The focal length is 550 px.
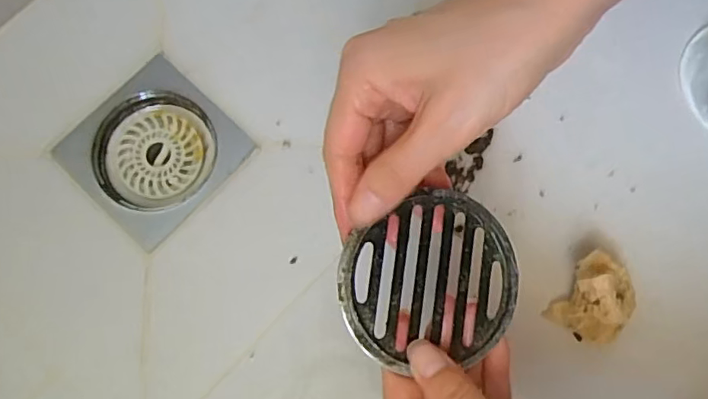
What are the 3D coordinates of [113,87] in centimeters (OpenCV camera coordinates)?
(-16.5, -7.7, 38.0)

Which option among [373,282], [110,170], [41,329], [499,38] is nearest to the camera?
[499,38]

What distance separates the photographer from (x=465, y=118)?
19.5 centimetres

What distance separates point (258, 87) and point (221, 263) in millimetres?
122

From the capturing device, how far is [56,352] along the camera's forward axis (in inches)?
13.25

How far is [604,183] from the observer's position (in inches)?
14.06

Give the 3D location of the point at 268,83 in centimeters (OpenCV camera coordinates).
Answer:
(-5.9, -8.0, 38.0)

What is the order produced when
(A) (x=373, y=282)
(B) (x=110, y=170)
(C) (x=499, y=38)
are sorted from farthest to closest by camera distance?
(B) (x=110, y=170), (A) (x=373, y=282), (C) (x=499, y=38)

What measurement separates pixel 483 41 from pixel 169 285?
0.247 meters

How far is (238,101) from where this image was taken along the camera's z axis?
377 mm

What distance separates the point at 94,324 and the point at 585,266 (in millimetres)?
296

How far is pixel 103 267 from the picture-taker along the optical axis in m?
0.347

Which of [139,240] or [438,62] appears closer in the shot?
[438,62]

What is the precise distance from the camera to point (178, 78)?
1.249 feet

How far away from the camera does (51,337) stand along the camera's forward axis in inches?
13.32

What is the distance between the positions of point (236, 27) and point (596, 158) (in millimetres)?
259

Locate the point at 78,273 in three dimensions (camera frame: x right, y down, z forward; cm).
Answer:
(-17.2, 4.6, 34.6)

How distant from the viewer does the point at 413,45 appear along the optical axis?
203 millimetres

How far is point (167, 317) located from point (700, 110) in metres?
0.366

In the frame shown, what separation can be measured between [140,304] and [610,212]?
0.985 ft

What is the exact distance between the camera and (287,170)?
362mm

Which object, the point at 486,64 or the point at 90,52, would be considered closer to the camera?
the point at 486,64

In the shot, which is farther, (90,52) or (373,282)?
(90,52)
